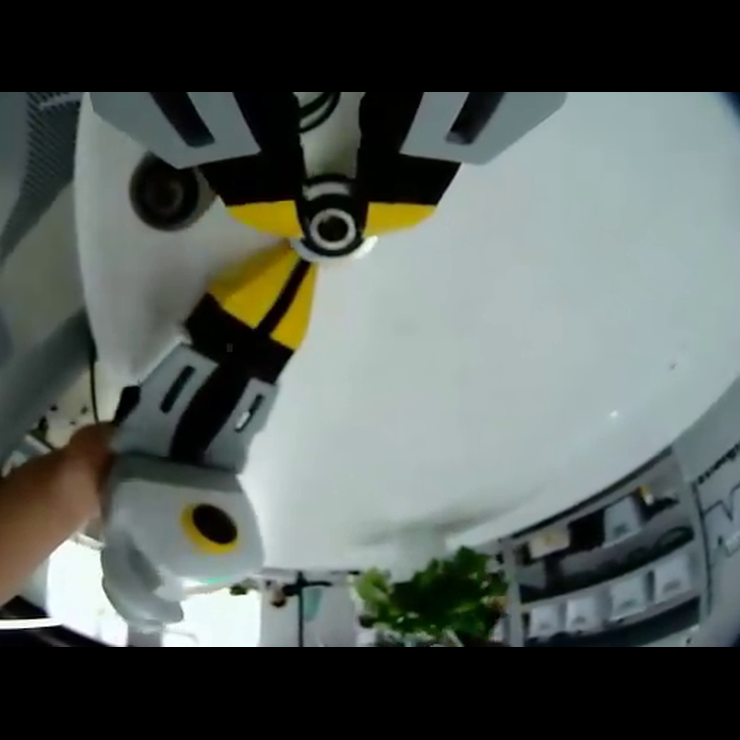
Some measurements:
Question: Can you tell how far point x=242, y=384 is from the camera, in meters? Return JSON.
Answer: {"estimate_m": 0.146}

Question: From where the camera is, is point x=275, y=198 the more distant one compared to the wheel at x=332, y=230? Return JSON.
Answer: {"estimate": false}

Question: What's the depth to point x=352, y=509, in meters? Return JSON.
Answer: {"estimate_m": 0.480}

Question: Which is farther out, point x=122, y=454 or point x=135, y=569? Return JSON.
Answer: {"estimate": "point x=122, y=454"}

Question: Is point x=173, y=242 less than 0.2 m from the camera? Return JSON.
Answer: {"estimate": true}

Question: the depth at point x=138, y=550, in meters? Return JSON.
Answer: {"estimate_m": 0.084}

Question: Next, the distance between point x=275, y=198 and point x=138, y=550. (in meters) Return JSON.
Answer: {"estimate_m": 0.142}

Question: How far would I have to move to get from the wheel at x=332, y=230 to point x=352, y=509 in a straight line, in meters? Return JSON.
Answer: {"estimate_m": 0.462}

